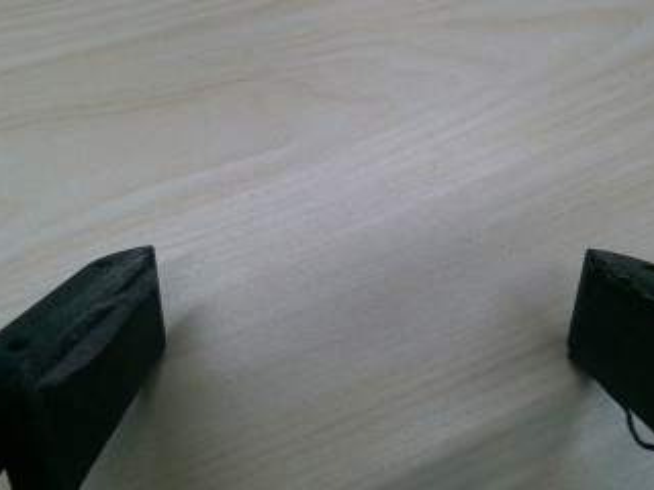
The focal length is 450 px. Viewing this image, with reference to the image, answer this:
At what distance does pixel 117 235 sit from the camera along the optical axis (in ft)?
0.372

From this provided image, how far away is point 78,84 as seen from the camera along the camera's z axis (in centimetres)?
13.8

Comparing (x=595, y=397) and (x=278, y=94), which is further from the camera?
(x=278, y=94)

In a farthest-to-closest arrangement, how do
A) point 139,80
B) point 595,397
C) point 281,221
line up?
1. point 139,80
2. point 281,221
3. point 595,397

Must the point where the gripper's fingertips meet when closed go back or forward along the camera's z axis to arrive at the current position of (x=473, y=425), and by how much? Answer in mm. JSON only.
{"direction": "back", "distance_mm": 22}

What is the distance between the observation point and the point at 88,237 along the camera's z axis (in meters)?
0.113

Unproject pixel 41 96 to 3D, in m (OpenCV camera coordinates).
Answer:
(-0.088, -0.046, 0.136)

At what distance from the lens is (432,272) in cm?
10.8

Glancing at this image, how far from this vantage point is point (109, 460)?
0.297 feet

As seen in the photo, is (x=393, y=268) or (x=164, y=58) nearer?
(x=393, y=268)

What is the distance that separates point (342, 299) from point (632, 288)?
2.25 inches

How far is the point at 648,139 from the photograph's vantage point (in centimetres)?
12.5

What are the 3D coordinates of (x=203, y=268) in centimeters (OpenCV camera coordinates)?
(-3.0, 0.6, 10.9)

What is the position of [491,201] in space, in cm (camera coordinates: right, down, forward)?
(4.3, -1.2, 11.7)

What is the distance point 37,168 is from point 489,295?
4.93 inches

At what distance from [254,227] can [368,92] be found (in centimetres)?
5.6

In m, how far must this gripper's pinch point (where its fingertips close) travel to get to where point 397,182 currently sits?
0.027

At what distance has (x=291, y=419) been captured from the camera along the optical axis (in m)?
0.093

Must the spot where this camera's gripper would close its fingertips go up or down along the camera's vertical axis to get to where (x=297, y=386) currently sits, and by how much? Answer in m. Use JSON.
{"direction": "down", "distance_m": 0.023}

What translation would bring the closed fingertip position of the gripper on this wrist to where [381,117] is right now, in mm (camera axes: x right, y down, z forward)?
(6, -45, 17)

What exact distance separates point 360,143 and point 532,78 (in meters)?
0.060

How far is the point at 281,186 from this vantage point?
119 mm

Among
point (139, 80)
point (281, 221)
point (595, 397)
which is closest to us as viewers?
point (595, 397)

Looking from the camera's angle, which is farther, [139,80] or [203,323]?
[139,80]

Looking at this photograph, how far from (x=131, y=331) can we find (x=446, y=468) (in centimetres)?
6.6

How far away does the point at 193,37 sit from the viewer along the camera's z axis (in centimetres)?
14.7

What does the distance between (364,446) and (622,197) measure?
3.64 inches
